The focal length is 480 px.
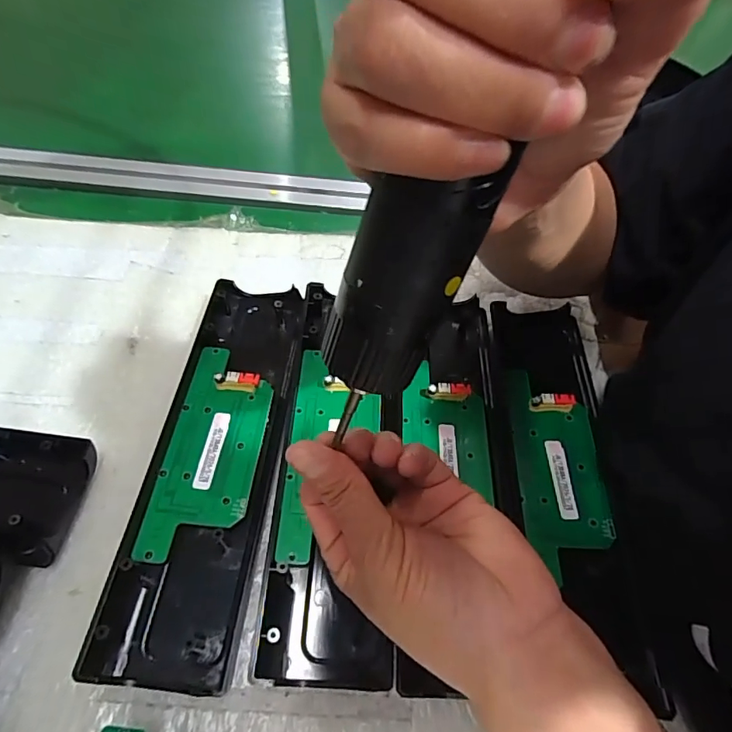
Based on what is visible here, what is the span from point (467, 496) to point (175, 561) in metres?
0.163

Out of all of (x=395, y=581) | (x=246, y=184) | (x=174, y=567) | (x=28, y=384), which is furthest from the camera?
(x=246, y=184)

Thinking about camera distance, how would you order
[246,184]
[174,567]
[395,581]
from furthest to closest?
[246,184]
[174,567]
[395,581]

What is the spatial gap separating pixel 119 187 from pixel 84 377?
212mm

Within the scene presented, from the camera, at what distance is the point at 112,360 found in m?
0.334

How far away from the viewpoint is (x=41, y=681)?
232 millimetres

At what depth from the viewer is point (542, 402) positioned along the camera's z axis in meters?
0.316

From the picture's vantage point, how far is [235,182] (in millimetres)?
455

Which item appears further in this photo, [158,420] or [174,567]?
[158,420]

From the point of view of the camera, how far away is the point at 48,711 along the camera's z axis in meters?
0.227

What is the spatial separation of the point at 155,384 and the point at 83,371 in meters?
0.052

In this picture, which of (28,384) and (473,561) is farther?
(28,384)

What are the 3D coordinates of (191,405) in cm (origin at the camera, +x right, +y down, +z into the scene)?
(-11.1, 2.5, 30.7)

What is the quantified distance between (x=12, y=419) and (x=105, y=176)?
25.5 cm

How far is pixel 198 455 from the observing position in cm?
28.8

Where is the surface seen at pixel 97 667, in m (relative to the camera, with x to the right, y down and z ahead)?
(-0.129, 0.144, 0.231)

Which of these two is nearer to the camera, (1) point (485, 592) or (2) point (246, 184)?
(1) point (485, 592)

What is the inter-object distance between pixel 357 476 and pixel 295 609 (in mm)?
112

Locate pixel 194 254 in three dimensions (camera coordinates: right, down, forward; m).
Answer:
(-0.141, -0.091, 0.395)

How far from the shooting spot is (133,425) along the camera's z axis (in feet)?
1.001

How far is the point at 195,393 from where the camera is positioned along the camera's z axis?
1.024ft

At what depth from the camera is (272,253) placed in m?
0.398

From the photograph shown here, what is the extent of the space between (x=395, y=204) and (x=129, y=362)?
0.901ft
